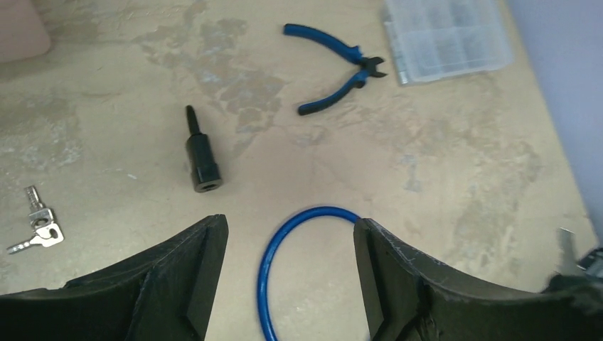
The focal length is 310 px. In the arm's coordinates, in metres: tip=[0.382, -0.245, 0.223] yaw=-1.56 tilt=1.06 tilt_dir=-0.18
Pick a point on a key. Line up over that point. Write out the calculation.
Key: pixel (47, 237)
Where the gripper would land: (237, 227)
Gap right in the picture ≈ -0.176 m
Gap up in the picture ≈ -0.011 m
Picture right, in the arm's axes = (cos(yaw), sin(yaw)) = (cos(-1.56), sin(-1.56)) = (0.011, -1.000)
Picture up, in the arm's axes = (-sin(yaw), cos(yaw)) = (1.000, 0.011)
Move = gap right · picture right + gap up · picture up = -0.176 · (0.011, -1.000) + (-0.011) · (1.000, 0.011) = (-0.013, 0.176) m
New position = tip + move = (0.382, -0.245) + (-0.013, 0.176) = (0.369, -0.069) m
Distance to move = √((-0.013)² + 0.176²) = 0.176 m
Lined up before the move (within 0.02 m)? 0.176 ≥ 0.02, so no
